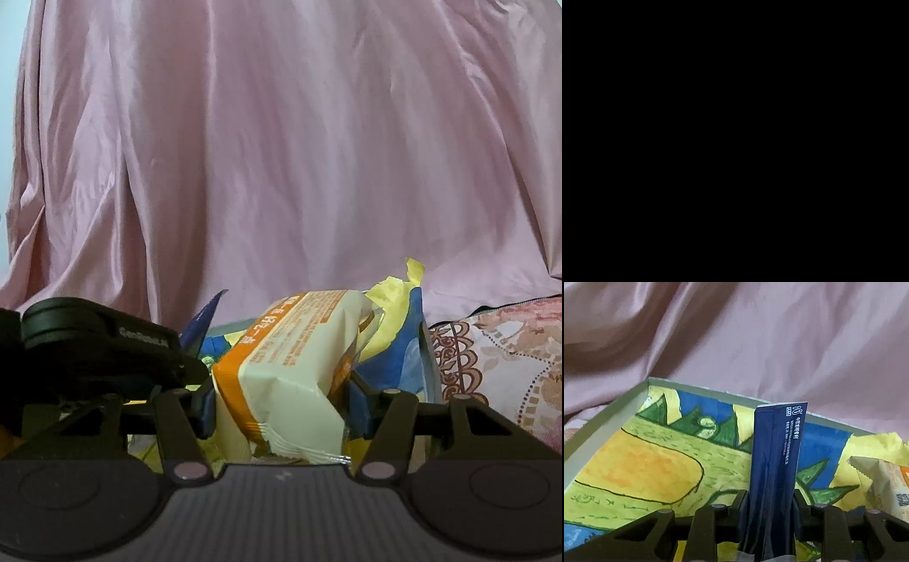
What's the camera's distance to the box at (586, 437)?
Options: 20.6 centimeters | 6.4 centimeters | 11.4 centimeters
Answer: 20.6 centimeters
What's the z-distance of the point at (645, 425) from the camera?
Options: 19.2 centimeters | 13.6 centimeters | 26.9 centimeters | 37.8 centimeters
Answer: 26.9 centimeters
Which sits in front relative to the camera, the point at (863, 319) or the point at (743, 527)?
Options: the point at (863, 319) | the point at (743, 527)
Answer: the point at (743, 527)
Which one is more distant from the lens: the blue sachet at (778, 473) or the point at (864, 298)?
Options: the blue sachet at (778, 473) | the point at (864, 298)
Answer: the point at (864, 298)
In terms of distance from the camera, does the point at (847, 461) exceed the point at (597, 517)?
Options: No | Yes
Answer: Yes
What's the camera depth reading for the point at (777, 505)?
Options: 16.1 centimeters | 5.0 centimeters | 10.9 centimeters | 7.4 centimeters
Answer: 10.9 centimeters
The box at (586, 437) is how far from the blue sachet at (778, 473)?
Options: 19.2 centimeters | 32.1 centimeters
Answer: 19.2 centimeters
